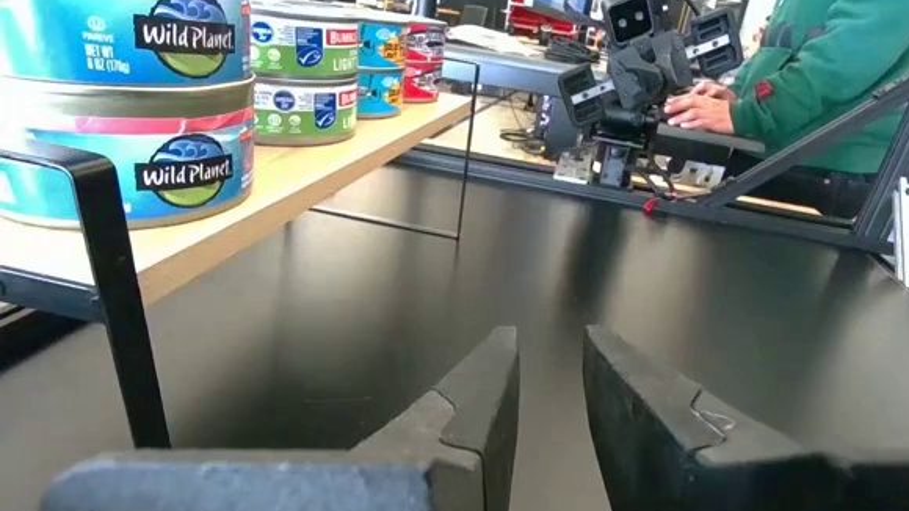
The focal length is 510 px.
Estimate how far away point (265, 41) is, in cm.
23.9
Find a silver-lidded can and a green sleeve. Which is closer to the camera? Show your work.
Silver-lidded can: pixel (304, 108), depth ≈ 26.0 cm
Green sleeve: pixel (883, 10), depth ≈ 71.0 cm
Depths: 26.0 < 71.0
Closer: silver-lidded can
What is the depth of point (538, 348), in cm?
40.8
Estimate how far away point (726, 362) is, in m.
0.42
